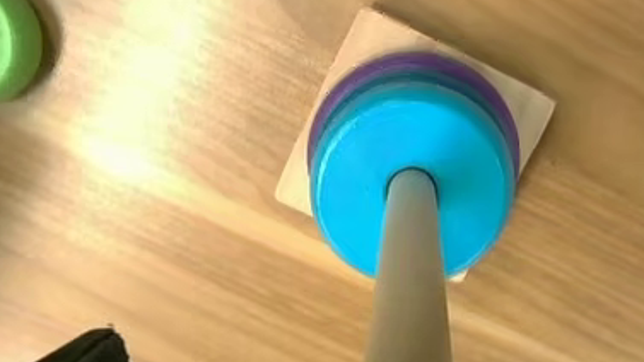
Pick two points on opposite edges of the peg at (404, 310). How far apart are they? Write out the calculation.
True size ≈ 1.3 cm
Edge pixels: (373, 310), (448, 310)
Size in pixels = 448 - 373 = 75 px
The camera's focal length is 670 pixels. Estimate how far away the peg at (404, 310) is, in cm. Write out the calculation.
Depth = focal length · true size / size in pixels = 670 · 1.3 / 75 = 11.6 cm
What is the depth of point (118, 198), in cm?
28.4
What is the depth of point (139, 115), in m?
0.277
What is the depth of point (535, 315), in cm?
29.1
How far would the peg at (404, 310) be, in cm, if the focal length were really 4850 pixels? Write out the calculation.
Depth = focal length · true size / size in pixels = 4850 · 1.3 / 75 = 84.1 cm
